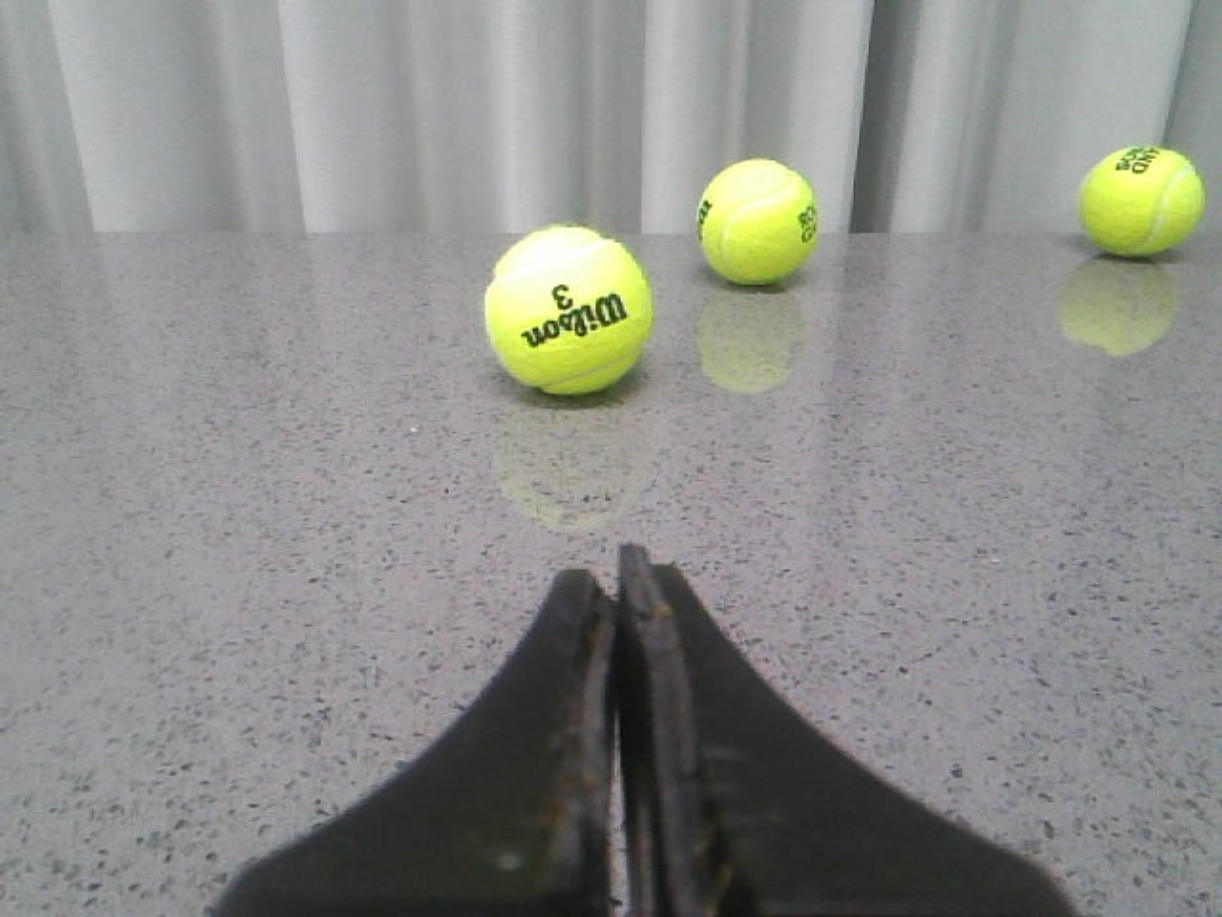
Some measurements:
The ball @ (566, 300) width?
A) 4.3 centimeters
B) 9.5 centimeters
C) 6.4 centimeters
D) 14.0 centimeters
C
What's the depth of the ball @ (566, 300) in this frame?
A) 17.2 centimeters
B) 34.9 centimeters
B
